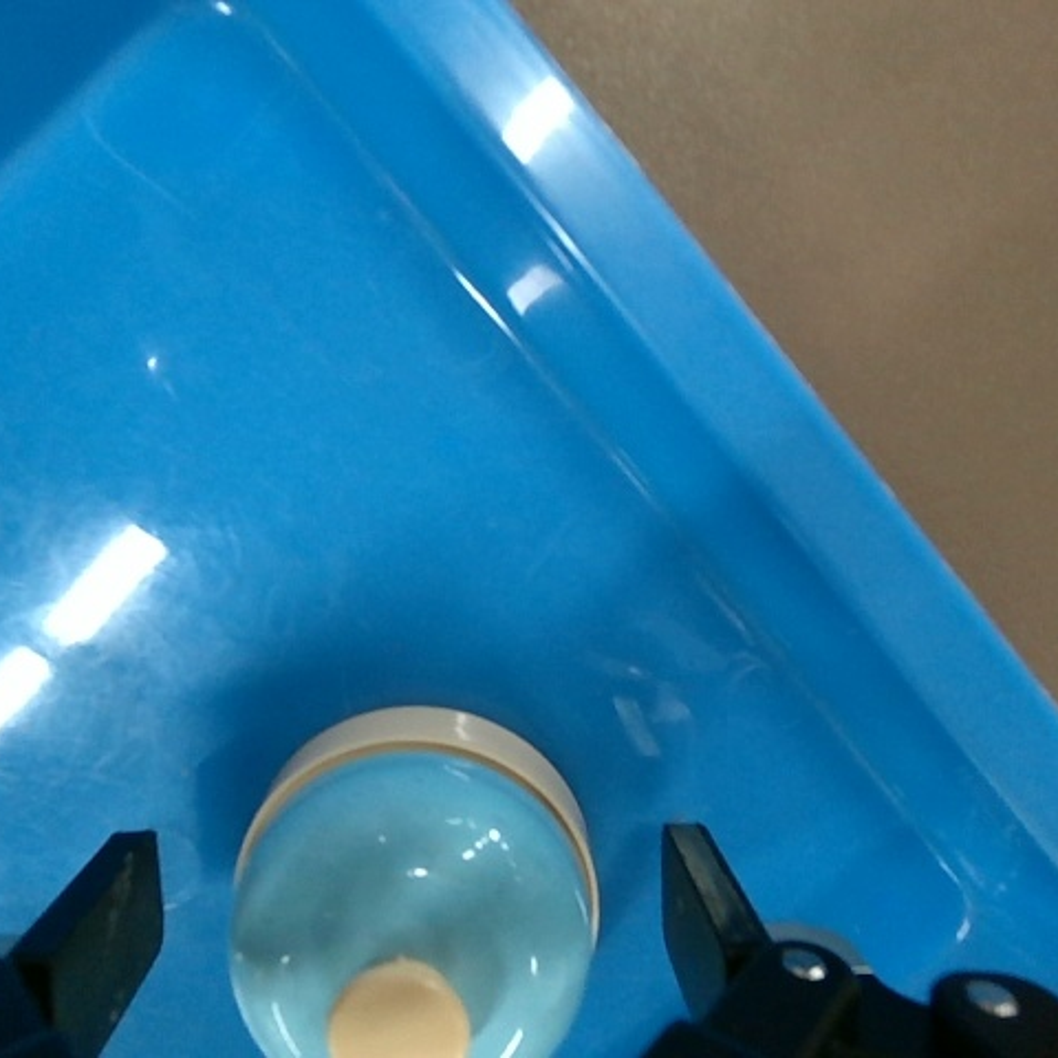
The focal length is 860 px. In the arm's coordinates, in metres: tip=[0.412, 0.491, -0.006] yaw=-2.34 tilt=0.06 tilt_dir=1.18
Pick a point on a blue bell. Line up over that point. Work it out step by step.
Blue bell: pixel (413, 882)
Spot straight below the gripper: (411, 842)
Offset right in the picture: about 0.005 m
Offset up in the picture: about 0.013 m (as if seen from straight overhead; perspective puts the point's pixel below the landing spot)
Picture right, in the arm's axes = (cos(yaw), sin(yaw)) = (cos(-2.34), sin(-2.34)) = (-0.696, -0.718)
Picture up, in the arm's axes = (-sin(yaw), cos(yaw)) = (0.718, -0.696)
Move = offset right * picture right + offset up * picture up = 0.005 * (-0.696, -0.718) + 0.013 * (0.718, -0.696) = (0.006, -0.013) m
Goal = tip + move = (0.412, 0.491) + (0.006, -0.013) = (0.418, 0.478) m
Distance to move = sqrt(0.006^2 + (-0.013)^2) = 0.014 m
Already lined up (within 0.02 m)? 0.014 < 0.02, so yes
